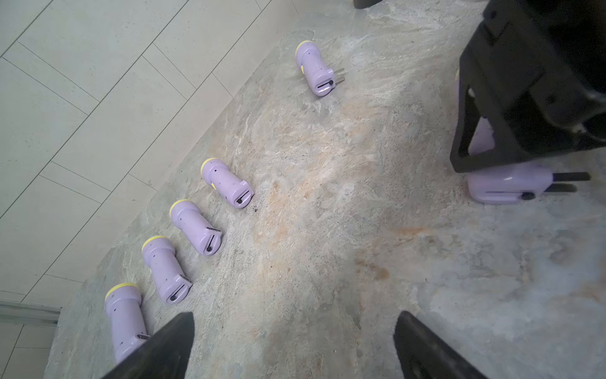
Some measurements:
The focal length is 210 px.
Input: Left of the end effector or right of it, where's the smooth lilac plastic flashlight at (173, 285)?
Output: left
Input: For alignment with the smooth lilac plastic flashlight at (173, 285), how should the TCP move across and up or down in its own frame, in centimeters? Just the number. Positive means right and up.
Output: (-15.9, -13.3)
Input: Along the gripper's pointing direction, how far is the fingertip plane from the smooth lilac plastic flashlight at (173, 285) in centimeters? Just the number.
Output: 13.9
